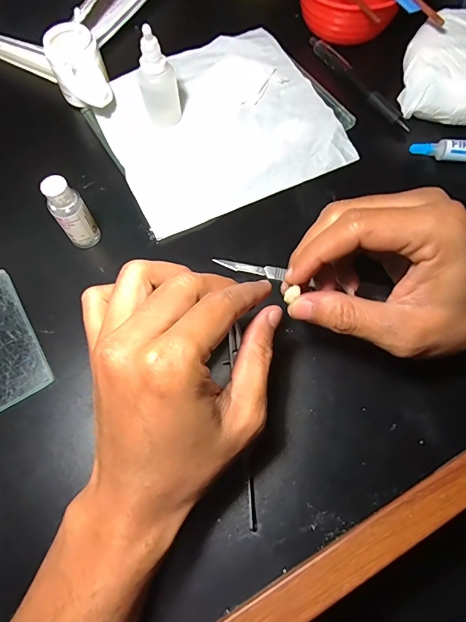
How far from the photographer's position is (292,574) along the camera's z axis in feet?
0.713

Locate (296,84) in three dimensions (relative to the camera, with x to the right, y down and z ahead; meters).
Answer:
(0.058, -0.208, 0.349)

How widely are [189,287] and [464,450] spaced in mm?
201

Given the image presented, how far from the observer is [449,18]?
34.0cm

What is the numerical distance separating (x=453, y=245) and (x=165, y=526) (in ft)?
0.621

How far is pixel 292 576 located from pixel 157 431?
5.17 inches

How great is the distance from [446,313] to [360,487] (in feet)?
0.391

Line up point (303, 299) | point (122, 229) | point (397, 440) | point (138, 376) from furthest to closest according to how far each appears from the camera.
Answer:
point (122, 229), point (397, 440), point (303, 299), point (138, 376)

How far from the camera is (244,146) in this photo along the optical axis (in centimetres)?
32.8

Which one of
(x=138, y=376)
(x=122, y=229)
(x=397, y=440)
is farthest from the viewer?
(x=122, y=229)

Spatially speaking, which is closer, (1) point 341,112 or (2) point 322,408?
(2) point 322,408

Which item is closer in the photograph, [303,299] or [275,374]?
[303,299]

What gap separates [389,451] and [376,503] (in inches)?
1.27

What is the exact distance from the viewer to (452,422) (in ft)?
0.813

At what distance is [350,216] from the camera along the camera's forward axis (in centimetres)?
19.0

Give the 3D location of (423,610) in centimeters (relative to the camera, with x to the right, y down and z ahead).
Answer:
(19.9, 31.1, 39.7)

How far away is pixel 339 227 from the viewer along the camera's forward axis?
192 mm

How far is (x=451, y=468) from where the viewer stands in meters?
0.235

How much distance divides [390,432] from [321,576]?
0.094 meters

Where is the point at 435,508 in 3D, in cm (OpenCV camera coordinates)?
(12.1, 11.8, 22.7)

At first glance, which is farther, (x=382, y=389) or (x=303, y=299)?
(x=382, y=389)

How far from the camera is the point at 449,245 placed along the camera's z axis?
18.2 centimetres

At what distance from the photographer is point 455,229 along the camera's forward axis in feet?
0.590
